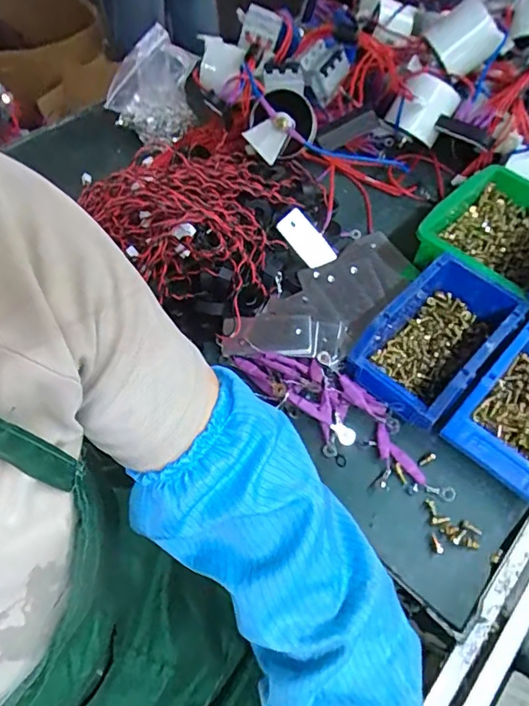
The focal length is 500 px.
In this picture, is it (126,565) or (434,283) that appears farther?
(434,283)

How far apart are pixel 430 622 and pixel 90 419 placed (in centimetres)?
32.4

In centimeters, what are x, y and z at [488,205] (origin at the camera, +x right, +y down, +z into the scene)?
(27.8, -18.3, 62.0)

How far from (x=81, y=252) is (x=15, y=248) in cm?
3.0

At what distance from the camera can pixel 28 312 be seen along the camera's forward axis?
0.660 feet

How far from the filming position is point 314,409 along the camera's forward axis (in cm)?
47.2

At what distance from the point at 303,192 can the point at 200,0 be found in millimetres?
972

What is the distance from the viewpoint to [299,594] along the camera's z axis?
0.315 meters

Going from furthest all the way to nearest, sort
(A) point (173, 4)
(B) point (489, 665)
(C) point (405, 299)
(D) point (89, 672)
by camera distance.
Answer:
(A) point (173, 4), (C) point (405, 299), (B) point (489, 665), (D) point (89, 672)

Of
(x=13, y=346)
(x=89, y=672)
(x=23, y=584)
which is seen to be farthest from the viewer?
(x=89, y=672)

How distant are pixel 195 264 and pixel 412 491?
30.5 cm

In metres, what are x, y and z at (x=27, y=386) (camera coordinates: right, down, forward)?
(-0.096, 0.014, 0.203)

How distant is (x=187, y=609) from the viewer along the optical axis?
0.467 meters

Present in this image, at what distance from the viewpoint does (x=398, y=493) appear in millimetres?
453

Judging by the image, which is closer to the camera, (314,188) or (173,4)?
(314,188)

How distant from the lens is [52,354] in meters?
0.206

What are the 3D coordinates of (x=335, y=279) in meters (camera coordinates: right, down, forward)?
(0.078, -0.081, 0.554)

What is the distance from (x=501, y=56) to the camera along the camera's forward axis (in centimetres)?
70.5

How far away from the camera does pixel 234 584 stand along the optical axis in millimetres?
316

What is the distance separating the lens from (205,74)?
2.679ft

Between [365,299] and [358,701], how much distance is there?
36.0 cm

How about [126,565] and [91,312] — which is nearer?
[91,312]
